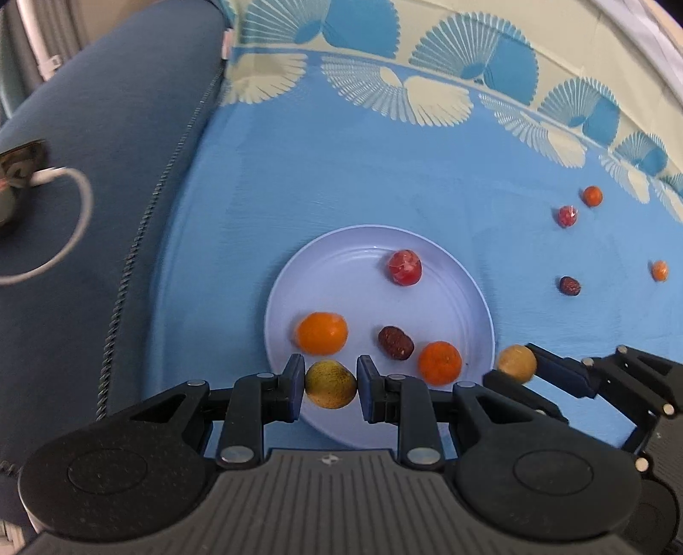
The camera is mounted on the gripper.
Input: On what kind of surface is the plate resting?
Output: The plate is resting on a blue cloth with a decorative fan-like pattern along its border.
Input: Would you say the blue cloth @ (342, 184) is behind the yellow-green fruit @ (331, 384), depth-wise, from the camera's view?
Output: Yes
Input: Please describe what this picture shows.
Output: The picture shows a black gripper holding a small round yellowish fruit above a plate with several small fruits on it, while other small items lie nearby and a dark blue upholstered surface is visible on the left.
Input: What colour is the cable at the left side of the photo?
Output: White.
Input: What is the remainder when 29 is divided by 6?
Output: Five.
